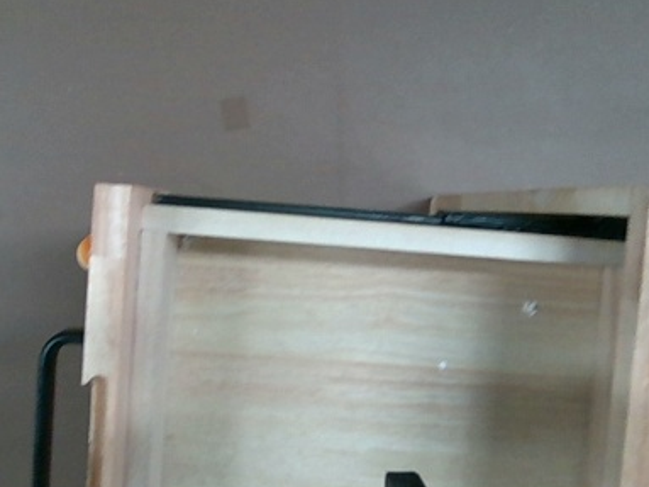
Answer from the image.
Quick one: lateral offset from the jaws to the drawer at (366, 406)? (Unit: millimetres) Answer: Maybe 94 millimetres to the right.
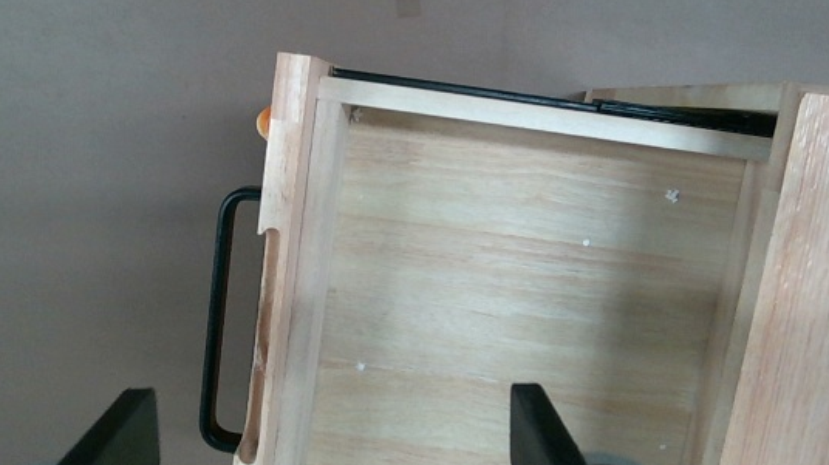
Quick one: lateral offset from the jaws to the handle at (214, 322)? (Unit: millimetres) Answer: Maybe 84 millimetres to the left.
